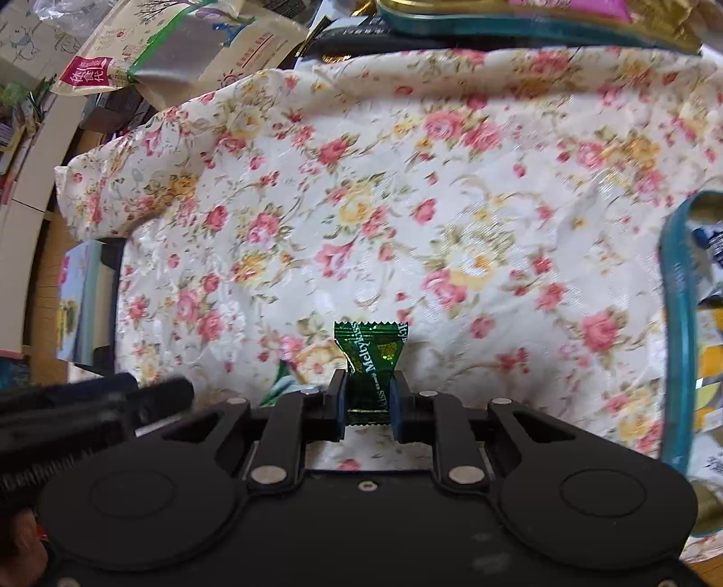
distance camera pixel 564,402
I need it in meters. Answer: Pixel 564,402 sits about 0.159 meters away.
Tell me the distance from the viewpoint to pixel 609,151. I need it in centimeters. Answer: That's 17.0 centimeters.
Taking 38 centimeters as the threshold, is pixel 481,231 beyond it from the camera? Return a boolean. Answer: False
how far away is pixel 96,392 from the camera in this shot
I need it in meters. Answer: Maybe 0.134 meters.
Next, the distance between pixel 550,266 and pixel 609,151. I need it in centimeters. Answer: Estimated: 9.9 centimeters.
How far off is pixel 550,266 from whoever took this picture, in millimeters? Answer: I'd say 177 millimeters.
